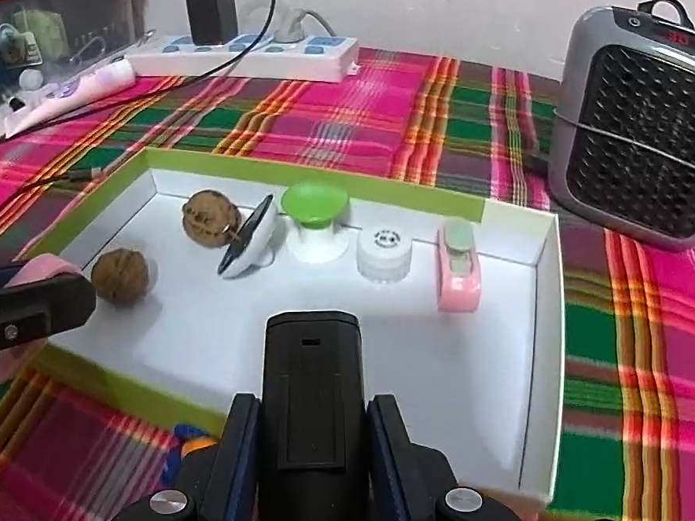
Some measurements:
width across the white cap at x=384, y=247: 2.5 centimeters
